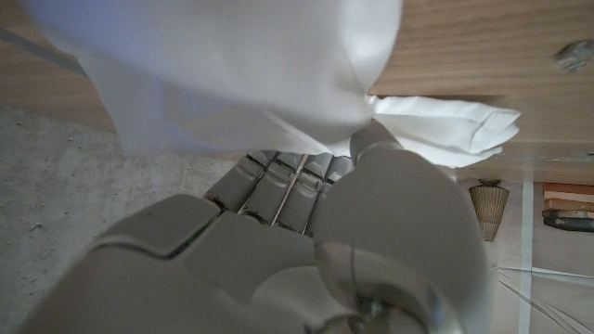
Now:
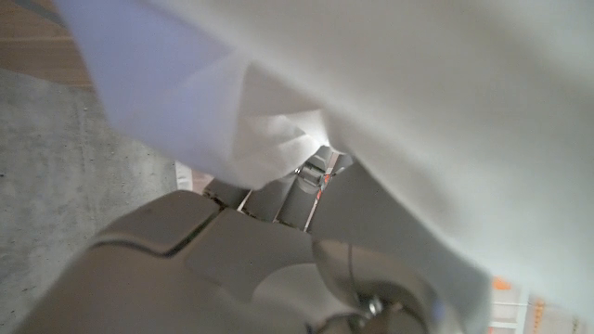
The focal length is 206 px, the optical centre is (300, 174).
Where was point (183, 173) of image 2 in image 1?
hidden
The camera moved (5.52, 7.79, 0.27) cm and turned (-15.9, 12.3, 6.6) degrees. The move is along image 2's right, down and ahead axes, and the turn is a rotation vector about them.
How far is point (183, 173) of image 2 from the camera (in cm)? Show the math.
Match in image 1: hidden, so can't triangulate
Depth by eye ≈ 60.7 cm
